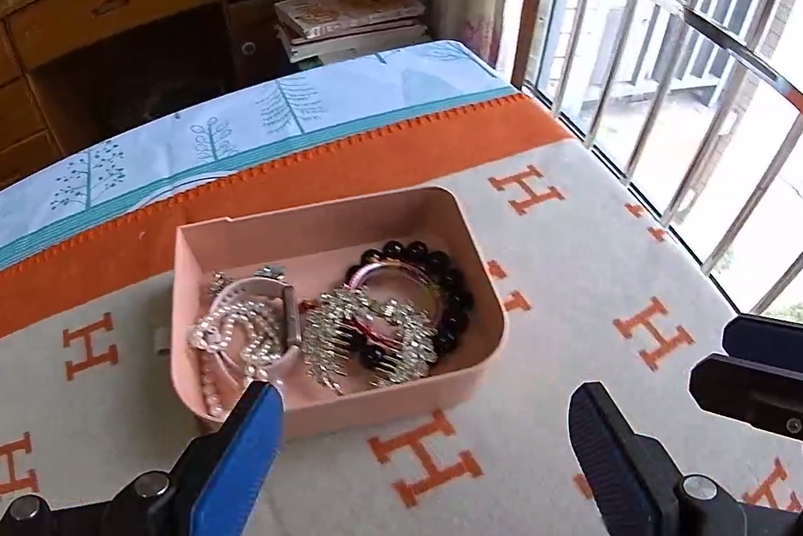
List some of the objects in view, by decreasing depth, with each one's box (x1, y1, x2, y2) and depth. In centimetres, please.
1. pink plastic tray: [171, 187, 505, 439]; 31.4 cm
2. black bead bracelet: [345, 240, 474, 370]; 28.2 cm
3. pearl necklace: [189, 296, 285, 422]; 27.0 cm

